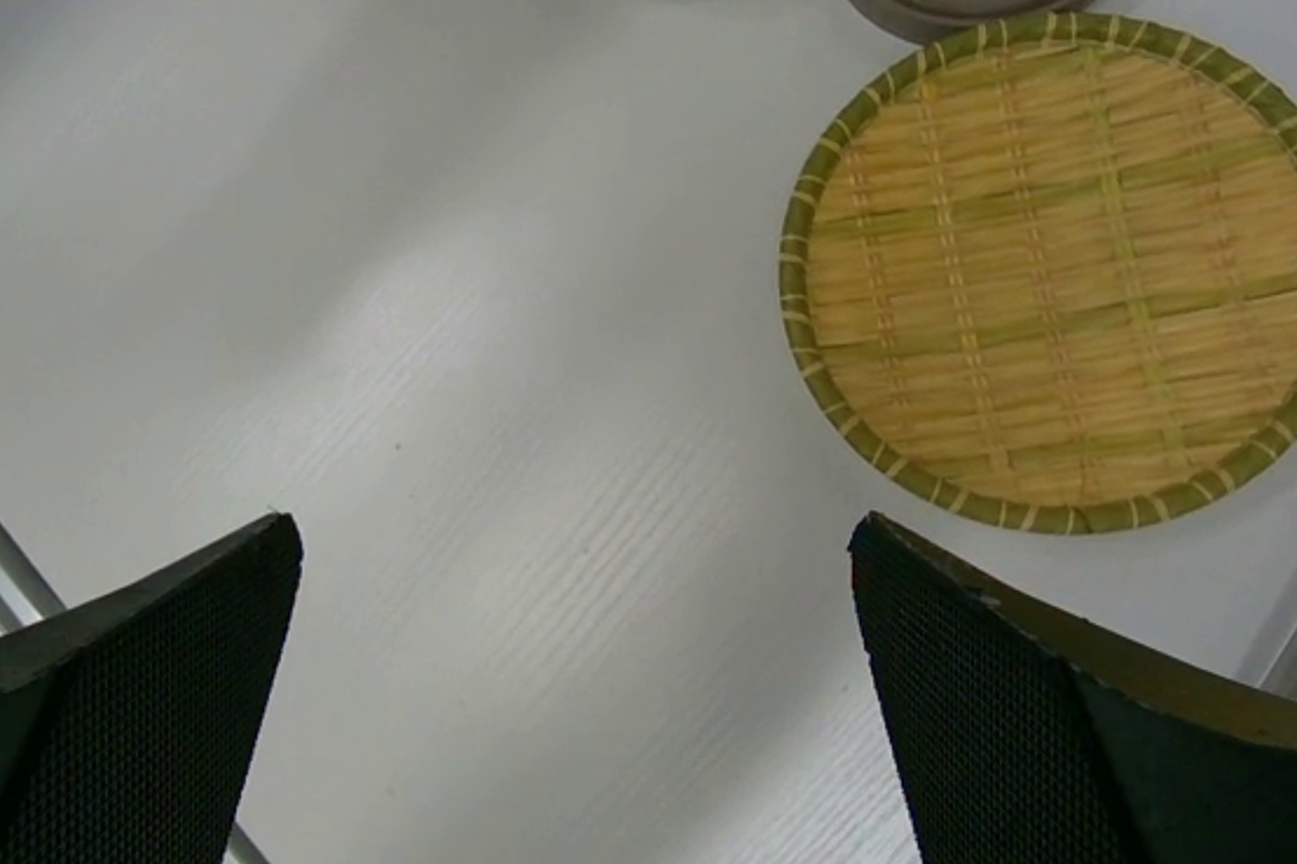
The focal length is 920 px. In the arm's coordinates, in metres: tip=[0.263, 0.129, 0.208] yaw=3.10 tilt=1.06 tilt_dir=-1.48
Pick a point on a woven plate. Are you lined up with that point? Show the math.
Woven plate: pixel (1064, 289)
Going straight down, the gripper lands at: (694, 554)
Error right in the picture ≈ 0.129 m
Error up in the picture ≈ 0.089 m
Picture right, in the arm's axes = (cos(yaw), sin(yaw)) = (cos(3.10), sin(3.10)) = (-0.999, 0.042)
Picture up, in the arm's axes = (-sin(yaw), cos(yaw)) = (-0.042, -0.999)
Move = error right * picture right + error up * picture up = 0.129 * (-0.999, 0.042) + 0.089 * (-0.042, -0.999) = (-0.133, -0.083) m
New position = tip + move = (0.263, 0.129) + (-0.133, -0.083) = (0.130, 0.046) m
Length of the move = sqrt((-0.133)^2 + (-0.083)^2) = 0.157 m
Lined up (within 0.02 m)? 0.157 >= 0.02, so no
